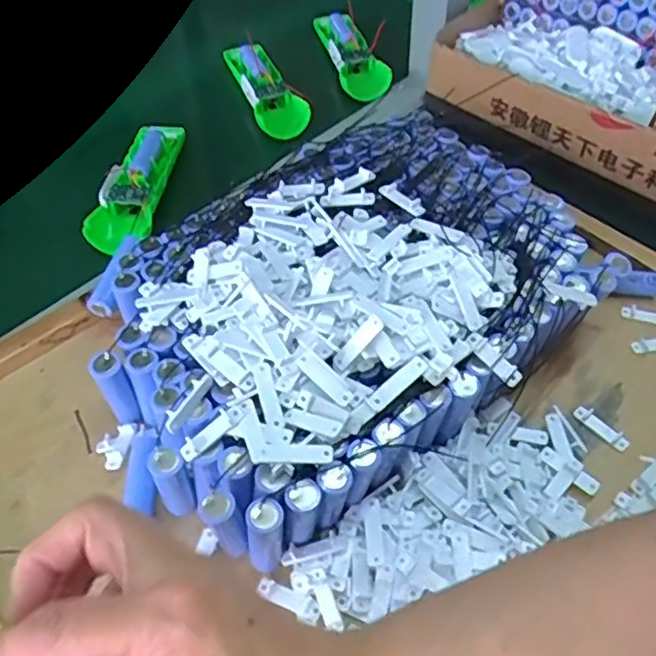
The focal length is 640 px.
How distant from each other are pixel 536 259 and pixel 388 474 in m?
0.175

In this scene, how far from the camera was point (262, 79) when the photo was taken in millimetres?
673

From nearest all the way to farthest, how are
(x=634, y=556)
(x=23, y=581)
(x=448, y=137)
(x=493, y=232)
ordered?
(x=23, y=581), (x=634, y=556), (x=493, y=232), (x=448, y=137)

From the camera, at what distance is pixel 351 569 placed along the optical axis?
34.9cm

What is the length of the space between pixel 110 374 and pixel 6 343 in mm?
128

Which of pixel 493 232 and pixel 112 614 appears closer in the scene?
pixel 112 614

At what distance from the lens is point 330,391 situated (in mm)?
343

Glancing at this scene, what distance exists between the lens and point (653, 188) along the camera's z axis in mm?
522

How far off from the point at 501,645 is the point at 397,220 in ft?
0.949

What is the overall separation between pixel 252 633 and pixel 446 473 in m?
0.190

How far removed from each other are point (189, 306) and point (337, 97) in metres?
0.447

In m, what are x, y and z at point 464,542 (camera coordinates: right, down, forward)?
(0.075, 0.117, 0.349)

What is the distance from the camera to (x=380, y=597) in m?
0.341

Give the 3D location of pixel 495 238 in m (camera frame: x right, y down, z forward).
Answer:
(0.113, -0.060, 0.431)

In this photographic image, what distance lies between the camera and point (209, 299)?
1.262ft

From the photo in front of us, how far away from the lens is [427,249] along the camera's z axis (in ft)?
1.338

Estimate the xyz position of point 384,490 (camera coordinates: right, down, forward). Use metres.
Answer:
(0.033, 0.096, 0.377)

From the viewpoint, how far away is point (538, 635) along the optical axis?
0.231m

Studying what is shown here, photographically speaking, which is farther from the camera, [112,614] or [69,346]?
[69,346]

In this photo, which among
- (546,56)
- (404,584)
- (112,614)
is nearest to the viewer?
(112,614)

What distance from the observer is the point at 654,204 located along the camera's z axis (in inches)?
20.94

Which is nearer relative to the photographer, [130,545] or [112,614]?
[112,614]

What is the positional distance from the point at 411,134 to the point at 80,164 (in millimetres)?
841
